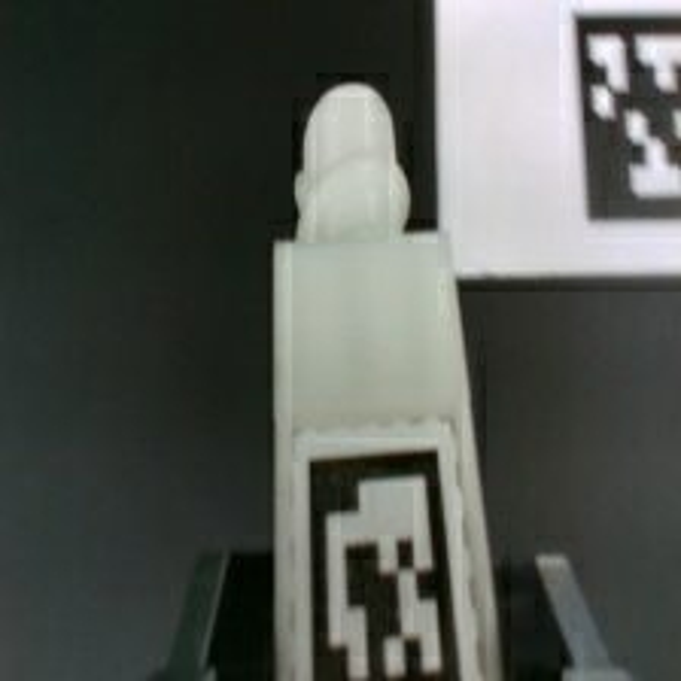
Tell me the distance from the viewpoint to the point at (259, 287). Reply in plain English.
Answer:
The camera is separated from the point at (259, 287) by 17.0 centimeters.
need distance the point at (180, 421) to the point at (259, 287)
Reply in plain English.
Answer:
The vector from the point at (180, 421) to the point at (259, 287) has a length of 3.7 centimeters.
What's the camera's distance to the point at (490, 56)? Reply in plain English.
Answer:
Seen from the camera, the point at (490, 56) lies at a depth of 18.2 centimeters.
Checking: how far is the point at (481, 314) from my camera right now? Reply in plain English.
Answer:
The camera's distance to the point at (481, 314) comes out to 17.0 centimeters.
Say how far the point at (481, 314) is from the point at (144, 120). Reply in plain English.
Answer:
The direct distance between the point at (481, 314) and the point at (144, 120) works out to 12.9 centimeters.
